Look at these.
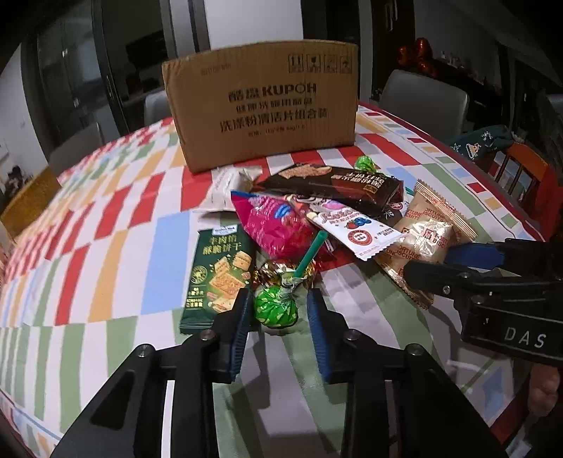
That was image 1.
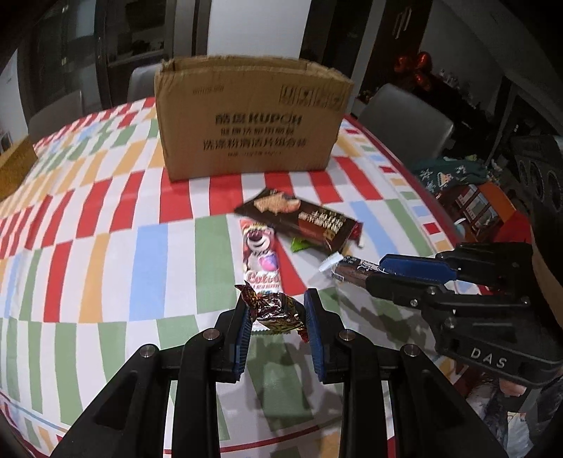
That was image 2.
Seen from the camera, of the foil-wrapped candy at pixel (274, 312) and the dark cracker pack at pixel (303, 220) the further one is the dark cracker pack.
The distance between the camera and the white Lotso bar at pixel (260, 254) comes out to 21 centimeters.
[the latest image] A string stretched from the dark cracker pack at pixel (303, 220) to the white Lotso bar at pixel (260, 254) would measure 5 centimeters.
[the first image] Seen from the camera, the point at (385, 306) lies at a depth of 13 centimeters.
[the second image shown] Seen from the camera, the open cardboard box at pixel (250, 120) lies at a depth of 22 centimeters.
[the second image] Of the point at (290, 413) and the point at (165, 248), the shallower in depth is the point at (290, 413).
